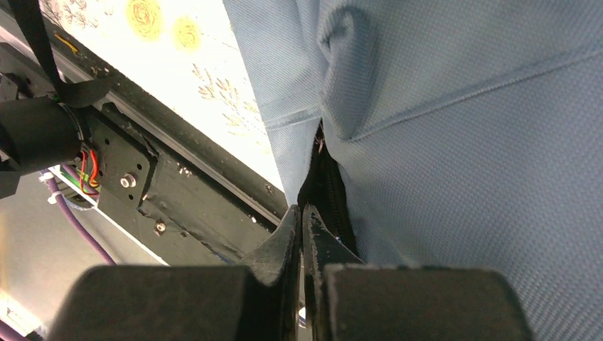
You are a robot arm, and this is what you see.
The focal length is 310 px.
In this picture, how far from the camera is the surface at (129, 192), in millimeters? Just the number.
300

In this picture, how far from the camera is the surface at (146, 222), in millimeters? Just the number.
312

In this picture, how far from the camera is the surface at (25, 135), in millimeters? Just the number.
246

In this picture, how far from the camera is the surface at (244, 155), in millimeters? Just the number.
246

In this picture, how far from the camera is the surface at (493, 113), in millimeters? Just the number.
89

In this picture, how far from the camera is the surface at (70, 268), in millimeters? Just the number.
408

